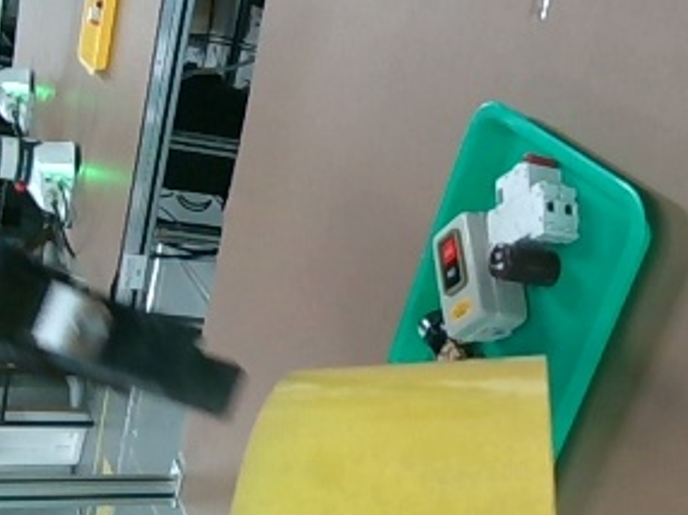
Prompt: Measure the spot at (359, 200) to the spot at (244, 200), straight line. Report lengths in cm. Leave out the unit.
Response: 39.0

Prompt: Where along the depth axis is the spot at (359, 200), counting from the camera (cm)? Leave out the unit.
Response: 108.9

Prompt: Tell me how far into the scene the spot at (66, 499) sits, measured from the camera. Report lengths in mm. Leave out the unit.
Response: 1621

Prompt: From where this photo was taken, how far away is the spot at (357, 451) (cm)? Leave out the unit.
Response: 13.9

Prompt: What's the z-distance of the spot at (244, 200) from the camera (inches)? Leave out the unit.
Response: 56.8

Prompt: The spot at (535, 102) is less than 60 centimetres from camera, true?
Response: nope

